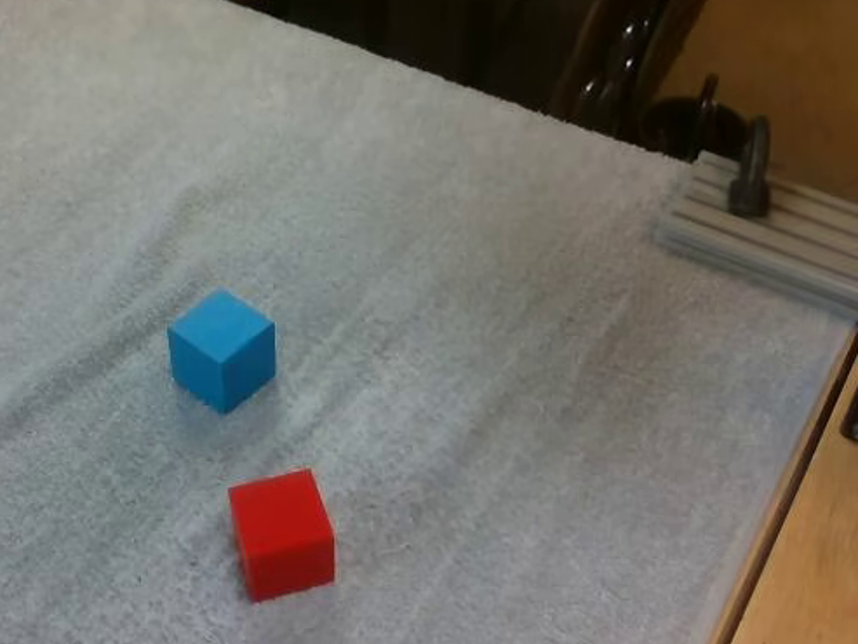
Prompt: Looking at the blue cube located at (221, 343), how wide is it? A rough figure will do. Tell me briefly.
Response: For the blue cube located at (221, 343), the width is 5 cm.

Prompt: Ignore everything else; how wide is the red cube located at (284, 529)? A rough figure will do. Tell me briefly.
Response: The red cube located at (284, 529) has a width of 4 cm.

